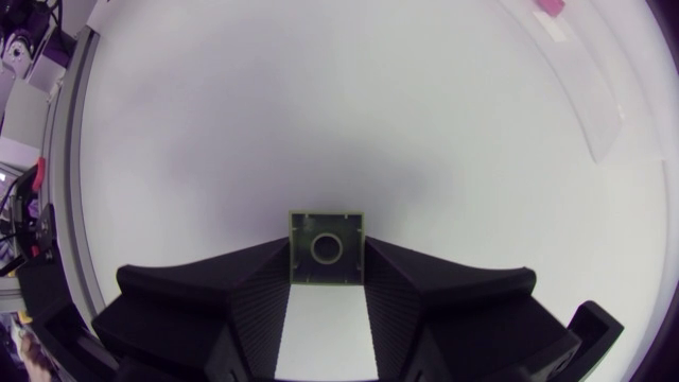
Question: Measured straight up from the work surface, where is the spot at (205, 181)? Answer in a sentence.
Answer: It's 0.0 inches up.

